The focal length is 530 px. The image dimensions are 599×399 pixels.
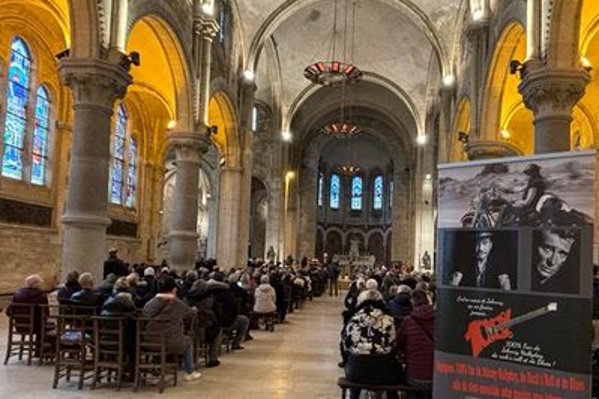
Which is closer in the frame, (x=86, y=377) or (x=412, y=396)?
(x=412, y=396)

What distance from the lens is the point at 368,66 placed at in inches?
1241

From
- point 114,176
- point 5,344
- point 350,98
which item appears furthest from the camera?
point 350,98

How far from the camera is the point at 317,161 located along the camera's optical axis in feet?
138

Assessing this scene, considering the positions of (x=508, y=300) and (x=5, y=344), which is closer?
(x=508, y=300)

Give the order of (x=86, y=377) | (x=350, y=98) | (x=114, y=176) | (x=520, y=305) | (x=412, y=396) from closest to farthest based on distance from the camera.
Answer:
(x=520, y=305) < (x=412, y=396) < (x=86, y=377) < (x=114, y=176) < (x=350, y=98)

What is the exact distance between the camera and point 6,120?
15598mm

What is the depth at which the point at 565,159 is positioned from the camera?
7.38 ft

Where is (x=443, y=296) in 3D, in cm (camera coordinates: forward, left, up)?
(252, -70, -47)

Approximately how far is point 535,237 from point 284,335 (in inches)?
358

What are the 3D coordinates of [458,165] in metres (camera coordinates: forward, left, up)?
(2.62, -0.80, 0.17)

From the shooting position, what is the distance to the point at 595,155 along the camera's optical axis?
2249mm

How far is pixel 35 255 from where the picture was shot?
16.0m

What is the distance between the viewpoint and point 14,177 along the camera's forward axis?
626 inches

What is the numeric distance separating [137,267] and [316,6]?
1758 centimetres

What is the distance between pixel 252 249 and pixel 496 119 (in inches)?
998

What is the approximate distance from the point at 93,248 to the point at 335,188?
37084mm

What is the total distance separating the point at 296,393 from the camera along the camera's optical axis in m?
5.94

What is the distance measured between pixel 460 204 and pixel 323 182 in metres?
43.5

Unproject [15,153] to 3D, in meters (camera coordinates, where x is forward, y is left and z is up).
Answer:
(15.98, 7.88, 1.24)

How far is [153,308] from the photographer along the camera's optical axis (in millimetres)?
6117

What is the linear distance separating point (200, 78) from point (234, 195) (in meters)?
6.08
